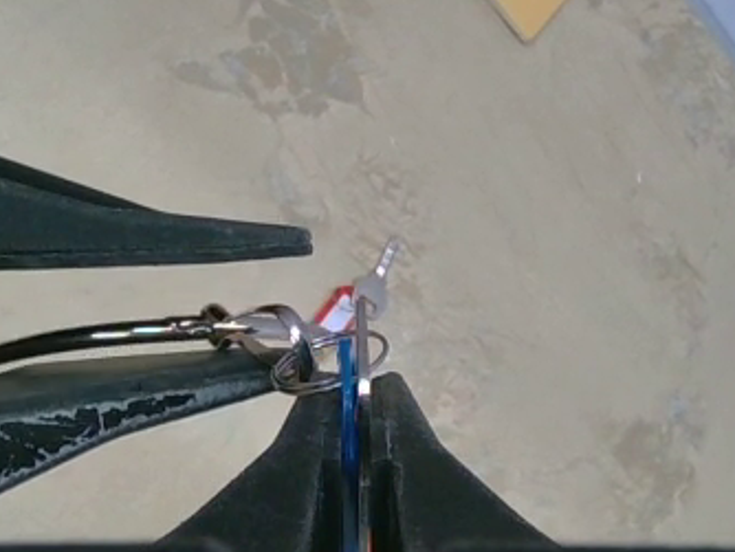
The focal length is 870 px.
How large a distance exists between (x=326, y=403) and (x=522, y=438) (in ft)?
1.552

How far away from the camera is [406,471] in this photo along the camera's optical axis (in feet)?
0.319

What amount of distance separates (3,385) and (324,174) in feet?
1.302

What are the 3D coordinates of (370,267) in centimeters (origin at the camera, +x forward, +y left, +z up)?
(53.0, -0.2, 0.5)

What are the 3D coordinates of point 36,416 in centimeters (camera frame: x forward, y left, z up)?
(12.5, 4.8, -2.0)

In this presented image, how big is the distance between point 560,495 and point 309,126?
11.82 inches

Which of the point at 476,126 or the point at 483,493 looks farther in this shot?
the point at 476,126

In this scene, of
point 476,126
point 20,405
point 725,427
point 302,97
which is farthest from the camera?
point 725,427

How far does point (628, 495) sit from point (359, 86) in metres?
0.345

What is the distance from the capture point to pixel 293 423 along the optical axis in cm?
11.6

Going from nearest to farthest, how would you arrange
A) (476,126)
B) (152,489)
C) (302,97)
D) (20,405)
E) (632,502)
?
(20,405), (152,489), (302,97), (476,126), (632,502)

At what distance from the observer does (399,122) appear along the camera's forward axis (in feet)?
1.788

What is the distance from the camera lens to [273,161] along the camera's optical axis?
505 millimetres

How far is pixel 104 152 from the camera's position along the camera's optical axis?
46.0 cm

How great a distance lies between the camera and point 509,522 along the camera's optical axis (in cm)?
8.4

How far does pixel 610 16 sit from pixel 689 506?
369 millimetres

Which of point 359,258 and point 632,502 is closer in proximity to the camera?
point 359,258

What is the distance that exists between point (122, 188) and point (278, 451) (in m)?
0.385

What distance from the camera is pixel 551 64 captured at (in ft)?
1.982

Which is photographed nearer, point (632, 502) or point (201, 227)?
point (201, 227)

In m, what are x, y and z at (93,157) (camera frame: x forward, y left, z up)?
(0.457, 0.145, 0.063)

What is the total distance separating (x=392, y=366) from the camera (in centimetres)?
53.3

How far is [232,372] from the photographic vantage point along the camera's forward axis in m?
0.145
